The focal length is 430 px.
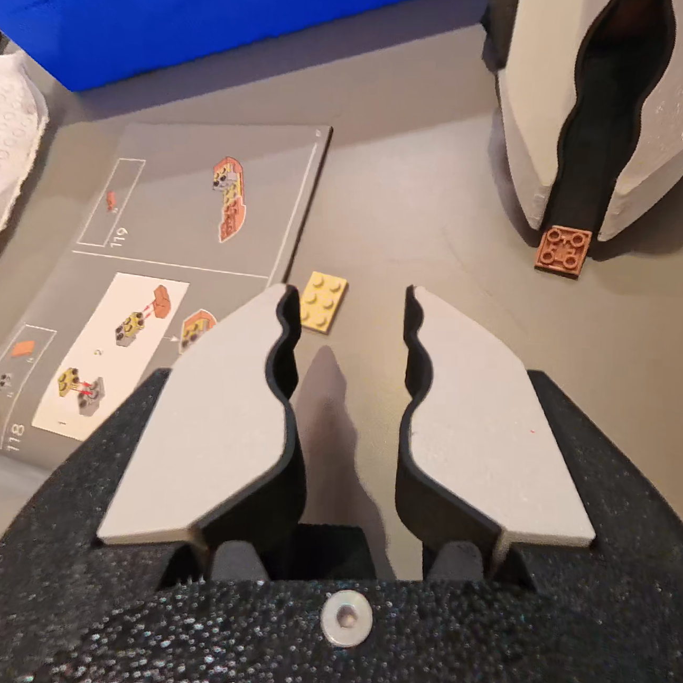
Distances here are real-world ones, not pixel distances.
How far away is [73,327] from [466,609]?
0.208 meters

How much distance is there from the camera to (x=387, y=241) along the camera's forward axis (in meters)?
0.182

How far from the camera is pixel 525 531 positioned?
0.062m

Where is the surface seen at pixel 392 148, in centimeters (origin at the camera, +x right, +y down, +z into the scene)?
(2.5, -9.2, 19.7)

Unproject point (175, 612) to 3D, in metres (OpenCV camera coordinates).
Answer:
(-0.019, 0.031, 0.051)

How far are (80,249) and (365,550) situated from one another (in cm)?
20.1

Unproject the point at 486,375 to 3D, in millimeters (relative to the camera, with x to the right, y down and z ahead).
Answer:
(31, 7, 90)

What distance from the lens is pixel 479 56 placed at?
0.202m

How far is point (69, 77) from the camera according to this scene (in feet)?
0.853

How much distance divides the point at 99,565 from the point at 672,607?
75 mm

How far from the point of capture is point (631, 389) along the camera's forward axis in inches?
5.54

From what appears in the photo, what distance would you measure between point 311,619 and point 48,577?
3.6 cm

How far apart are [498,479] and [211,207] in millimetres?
190

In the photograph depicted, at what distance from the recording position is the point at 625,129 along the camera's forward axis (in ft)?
0.560

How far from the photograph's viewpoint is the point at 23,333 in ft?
0.677

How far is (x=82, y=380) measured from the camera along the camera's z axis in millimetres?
187

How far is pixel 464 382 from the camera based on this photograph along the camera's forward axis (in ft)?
0.290
